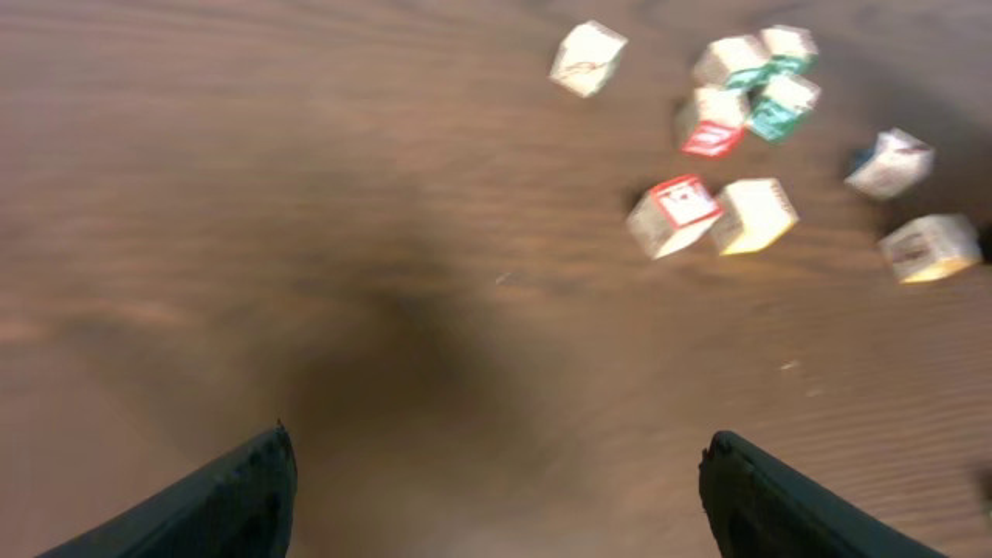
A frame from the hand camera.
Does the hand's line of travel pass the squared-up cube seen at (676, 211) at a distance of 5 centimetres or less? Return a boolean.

false

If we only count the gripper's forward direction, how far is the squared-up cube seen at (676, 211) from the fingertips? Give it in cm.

about 18.7 centimetres

